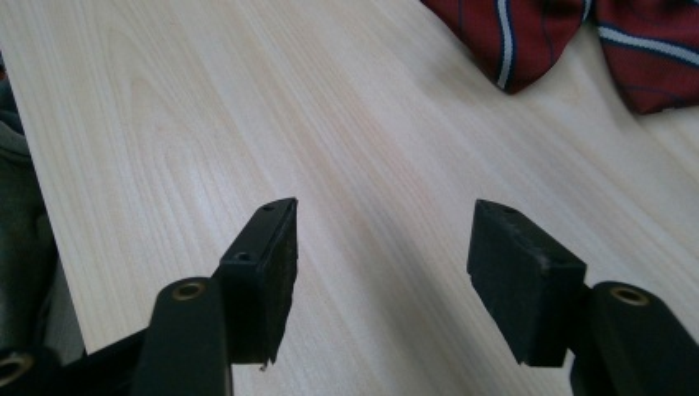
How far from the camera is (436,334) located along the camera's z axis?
0.137 metres

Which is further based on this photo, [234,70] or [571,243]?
[234,70]

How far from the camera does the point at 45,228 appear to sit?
0.254 meters

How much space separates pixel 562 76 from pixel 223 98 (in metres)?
0.161

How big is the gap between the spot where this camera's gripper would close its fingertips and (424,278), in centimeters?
4.6

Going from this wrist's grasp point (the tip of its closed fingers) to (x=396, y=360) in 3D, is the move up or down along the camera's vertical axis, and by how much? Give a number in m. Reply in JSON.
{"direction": "down", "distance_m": 0.056}

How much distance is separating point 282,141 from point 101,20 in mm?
148

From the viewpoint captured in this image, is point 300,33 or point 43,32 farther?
point 43,32

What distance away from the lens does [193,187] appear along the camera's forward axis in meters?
0.172

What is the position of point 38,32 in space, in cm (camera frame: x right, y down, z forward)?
(-19.1, -10.2, 22.0)

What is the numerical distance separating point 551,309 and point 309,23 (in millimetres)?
174

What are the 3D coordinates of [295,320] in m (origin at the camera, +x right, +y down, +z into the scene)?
(-0.022, 0.050, 0.147)

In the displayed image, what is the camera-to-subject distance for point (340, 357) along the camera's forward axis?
5.52 inches

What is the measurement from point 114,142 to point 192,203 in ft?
0.199

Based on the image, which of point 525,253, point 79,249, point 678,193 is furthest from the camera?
point 79,249

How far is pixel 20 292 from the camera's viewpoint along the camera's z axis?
0.230 metres

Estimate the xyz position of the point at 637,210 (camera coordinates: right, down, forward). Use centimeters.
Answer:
(11.1, 0.5, 13.7)

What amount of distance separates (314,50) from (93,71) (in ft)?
0.428

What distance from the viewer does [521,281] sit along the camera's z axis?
7.4 cm

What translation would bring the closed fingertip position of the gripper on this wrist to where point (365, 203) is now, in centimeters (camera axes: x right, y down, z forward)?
(-0.2, -0.4, 4.4)

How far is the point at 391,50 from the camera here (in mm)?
175

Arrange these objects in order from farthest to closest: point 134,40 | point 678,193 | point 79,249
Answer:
1. point 134,40
2. point 79,249
3. point 678,193

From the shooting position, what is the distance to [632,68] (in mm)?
145

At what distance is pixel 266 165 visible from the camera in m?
0.168

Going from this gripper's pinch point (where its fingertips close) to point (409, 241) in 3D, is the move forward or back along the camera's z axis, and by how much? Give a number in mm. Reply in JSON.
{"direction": "forward", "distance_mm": 36}

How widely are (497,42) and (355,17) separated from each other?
0.246 ft
